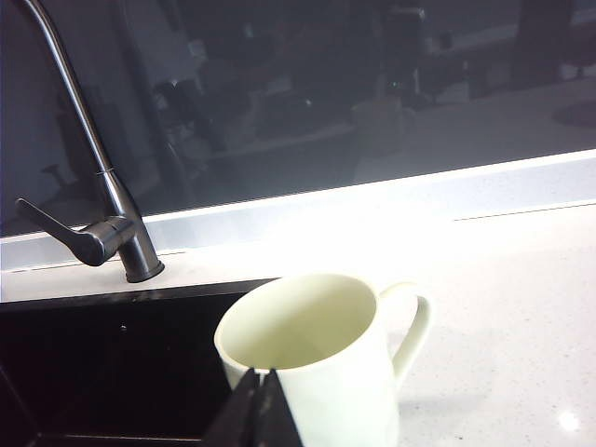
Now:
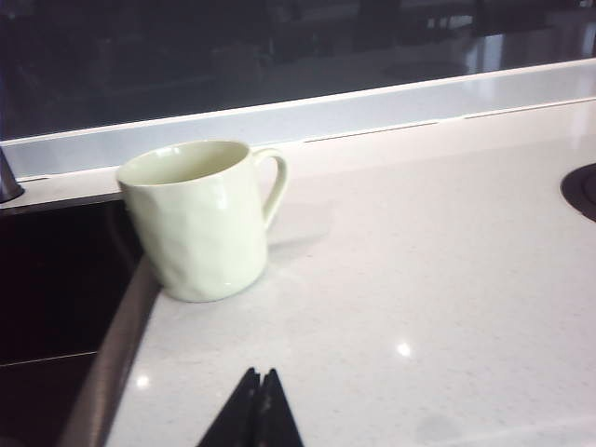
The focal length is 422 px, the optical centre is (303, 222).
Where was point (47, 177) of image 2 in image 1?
[185, 251]
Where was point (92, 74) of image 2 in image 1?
[229, 152]
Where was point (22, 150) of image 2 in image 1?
[166, 225]
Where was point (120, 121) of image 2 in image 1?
[253, 196]
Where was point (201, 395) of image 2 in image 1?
out of view
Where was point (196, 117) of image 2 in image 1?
[328, 193]
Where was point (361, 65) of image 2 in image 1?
[532, 127]
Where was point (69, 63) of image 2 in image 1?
[208, 143]
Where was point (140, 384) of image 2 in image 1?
out of view
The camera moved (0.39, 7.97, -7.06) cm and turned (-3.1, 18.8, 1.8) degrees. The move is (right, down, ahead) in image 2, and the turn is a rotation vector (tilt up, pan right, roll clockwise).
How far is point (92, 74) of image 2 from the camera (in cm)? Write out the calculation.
In image 1: (229, 152)
Lens distortion: small
Without the rotation = (229, 152) rotated by (3.1, -18.8, -1.8) degrees = (67, 123)
Parallax in y = 123 - 74 = 49 px
Pixels from centre = 123 - 222 = -99 px
Depth = (focal length × move down - pixels from centre × move ahead) / parallax = (422 × 7.97 - (-99) × (-7.06)) / 49 = (3363.34 - 698.94) / 49 = 2664.4 / 49 = 54.4 cm
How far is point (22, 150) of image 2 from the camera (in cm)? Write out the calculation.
In image 1: (166, 225)
Lens distortion: small
Without the rotation = (166, 225) rotated by (3.1, -18.8, -1.8) degrees = (-13, 208)
Parallax in y = 208 - 150 = 58 px
Pixels from centre = 208 - 222 = -14 px
Depth = (focal length × move down - pixels from centre × move ahead) / parallax = (422 × 7.97 - (-14) × (-7.06)) / 58 = (3363.34 - 98.84) / 58 = 3264.5 / 58 = 56.3 cm
